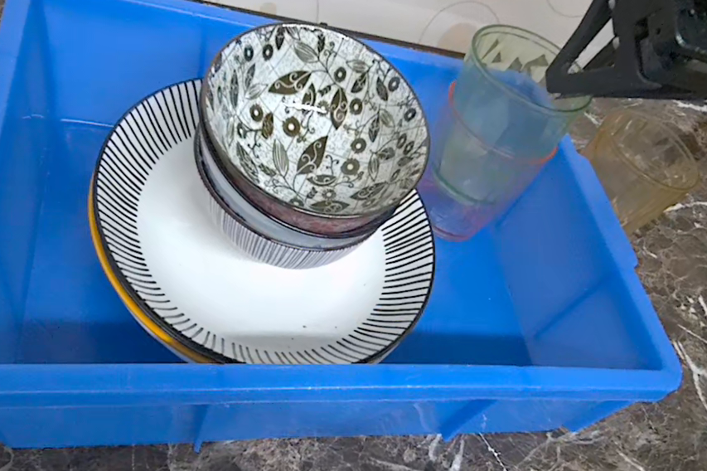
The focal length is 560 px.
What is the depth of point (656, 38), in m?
0.269
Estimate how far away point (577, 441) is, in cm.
38.6
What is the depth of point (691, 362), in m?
0.462
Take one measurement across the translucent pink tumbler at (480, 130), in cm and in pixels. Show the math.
Real size ~ 7.6 cm
Edges: (444, 107), (542, 170)
Apparent size = sqrt((542 - 444)**2 + (170 - 107)**2) = 117 px
